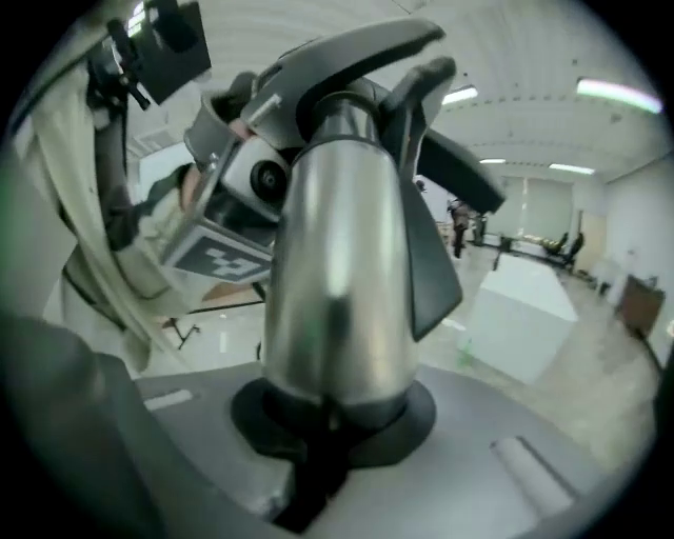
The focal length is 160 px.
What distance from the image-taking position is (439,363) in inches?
36.30

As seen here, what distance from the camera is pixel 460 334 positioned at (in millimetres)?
1145

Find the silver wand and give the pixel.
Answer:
(337, 275)

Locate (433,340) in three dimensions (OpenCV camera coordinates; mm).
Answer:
(791, 606, 1138)

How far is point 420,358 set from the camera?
99.5 cm

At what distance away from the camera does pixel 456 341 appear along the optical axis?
3.550 feet

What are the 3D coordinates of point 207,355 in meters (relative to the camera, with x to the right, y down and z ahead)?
(-1.087, 0.731, 1.002)

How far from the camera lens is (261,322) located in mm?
1472

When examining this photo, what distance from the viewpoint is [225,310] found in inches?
65.14

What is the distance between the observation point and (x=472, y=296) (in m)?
1.69

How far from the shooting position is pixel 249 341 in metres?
1.21
